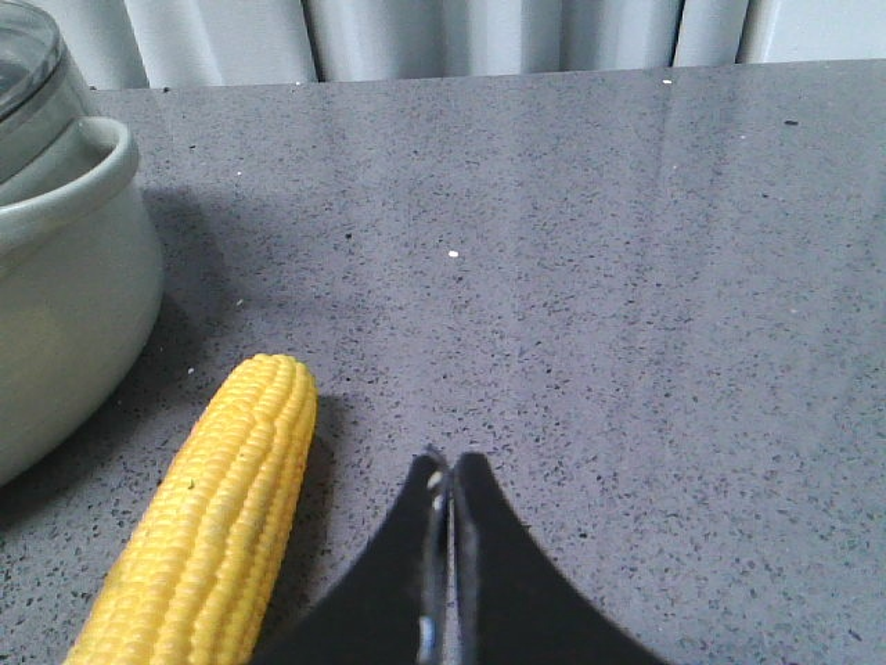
1. Along the tool's pointing axis, how far past the tip is the yellow corn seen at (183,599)? Reply in plain English.
Something like 5.5 cm.
2. How far does the yellow corn sit to either side of the jaws? Reply in plain English.
That's 7.5 cm to the left.
3. camera view, up or down, to get the fingers pointed at the yellow corn
Reply in plain English.
Go down to aim at the yellow corn.
